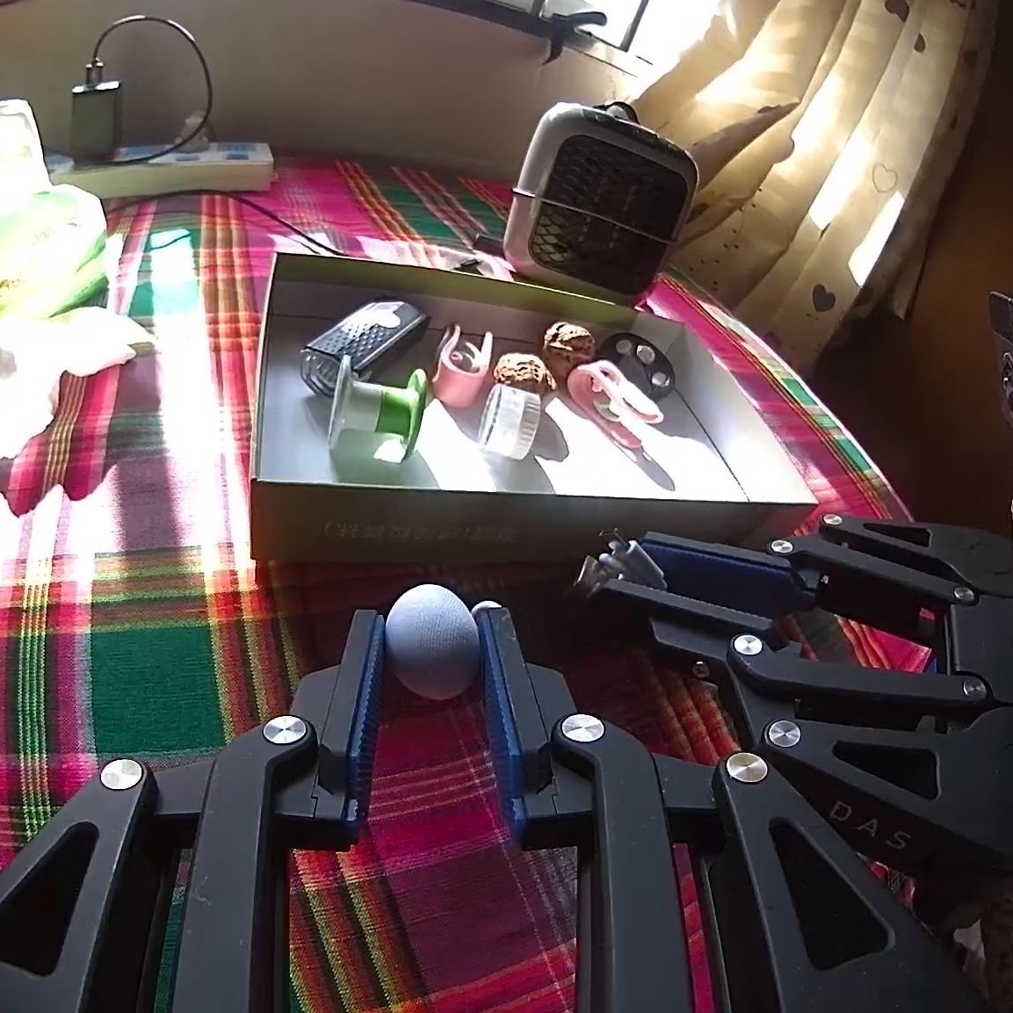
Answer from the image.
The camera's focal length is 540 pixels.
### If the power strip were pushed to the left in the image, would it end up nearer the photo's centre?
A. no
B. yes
A. no

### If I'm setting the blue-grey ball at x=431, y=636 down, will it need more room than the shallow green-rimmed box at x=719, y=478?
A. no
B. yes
A. no

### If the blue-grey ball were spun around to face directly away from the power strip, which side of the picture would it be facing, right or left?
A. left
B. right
B. right

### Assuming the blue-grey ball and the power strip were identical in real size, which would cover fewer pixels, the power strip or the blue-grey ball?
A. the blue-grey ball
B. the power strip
B. the power strip

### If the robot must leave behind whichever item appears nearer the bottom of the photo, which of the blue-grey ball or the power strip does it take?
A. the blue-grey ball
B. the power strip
B. the power strip

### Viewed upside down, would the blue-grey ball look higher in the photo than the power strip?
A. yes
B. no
A. yes

